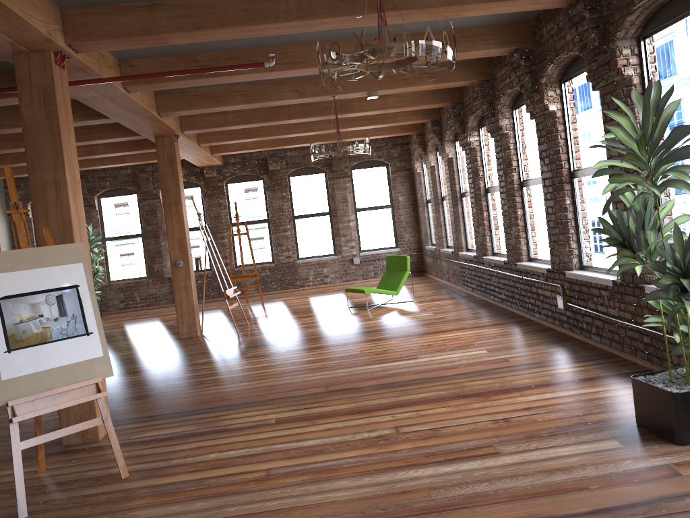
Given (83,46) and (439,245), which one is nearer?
(83,46)

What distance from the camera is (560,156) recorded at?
6.33 meters

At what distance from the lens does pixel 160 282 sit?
543 inches

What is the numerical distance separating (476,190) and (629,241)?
5.81 m

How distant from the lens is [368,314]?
9294 mm

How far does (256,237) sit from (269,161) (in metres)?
1.83

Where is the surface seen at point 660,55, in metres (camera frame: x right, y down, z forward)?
(2.45, -1.37, 4.64)

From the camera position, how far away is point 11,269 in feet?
12.6

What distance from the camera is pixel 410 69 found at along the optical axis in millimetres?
3847

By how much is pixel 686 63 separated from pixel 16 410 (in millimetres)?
5088

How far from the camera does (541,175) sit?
670 centimetres

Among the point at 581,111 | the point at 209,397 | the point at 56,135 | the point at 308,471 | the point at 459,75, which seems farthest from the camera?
the point at 459,75

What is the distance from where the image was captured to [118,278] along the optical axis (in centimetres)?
1389

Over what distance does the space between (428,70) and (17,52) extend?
10.5 feet

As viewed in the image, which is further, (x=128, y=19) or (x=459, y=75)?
(x=459, y=75)

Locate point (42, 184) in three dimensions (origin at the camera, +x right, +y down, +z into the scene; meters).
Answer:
(-2.36, -0.36, 4.65)

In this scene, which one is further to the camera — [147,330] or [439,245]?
[439,245]

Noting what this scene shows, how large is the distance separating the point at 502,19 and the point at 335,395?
13.6 feet

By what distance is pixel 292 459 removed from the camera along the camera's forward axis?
388 cm

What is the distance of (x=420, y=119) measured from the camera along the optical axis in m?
10.8

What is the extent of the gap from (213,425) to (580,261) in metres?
4.06

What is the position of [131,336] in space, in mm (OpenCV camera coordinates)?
(-3521, 1740, 9855)

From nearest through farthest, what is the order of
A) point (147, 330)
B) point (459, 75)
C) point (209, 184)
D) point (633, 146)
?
point (633, 146)
point (459, 75)
point (147, 330)
point (209, 184)
